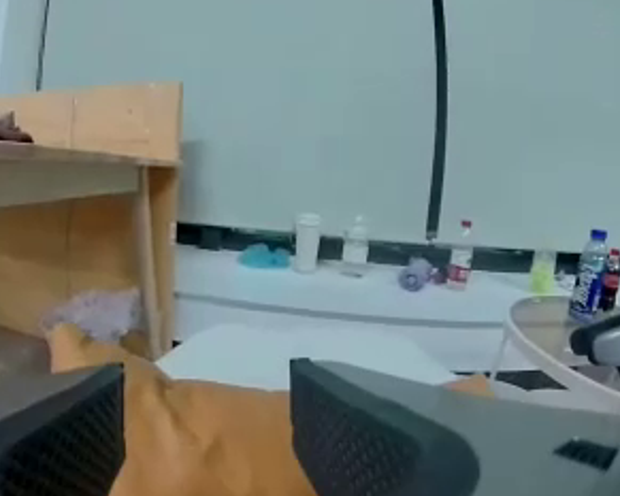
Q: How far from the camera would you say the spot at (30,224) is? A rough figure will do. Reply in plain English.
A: Maybe 87 centimetres.
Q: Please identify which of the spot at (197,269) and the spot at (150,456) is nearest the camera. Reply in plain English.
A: Looks like the spot at (150,456).
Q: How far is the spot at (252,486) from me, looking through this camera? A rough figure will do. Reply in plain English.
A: I'd estimate 17 centimetres.
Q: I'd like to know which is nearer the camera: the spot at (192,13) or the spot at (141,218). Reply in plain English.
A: The closer one is the spot at (141,218).
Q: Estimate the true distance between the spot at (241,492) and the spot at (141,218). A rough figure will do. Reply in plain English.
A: Close to 83 centimetres.
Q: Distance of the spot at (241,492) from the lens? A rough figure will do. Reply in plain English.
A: Roughly 17 centimetres from the viewpoint.
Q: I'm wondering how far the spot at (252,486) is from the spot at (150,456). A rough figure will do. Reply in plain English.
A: 6 centimetres
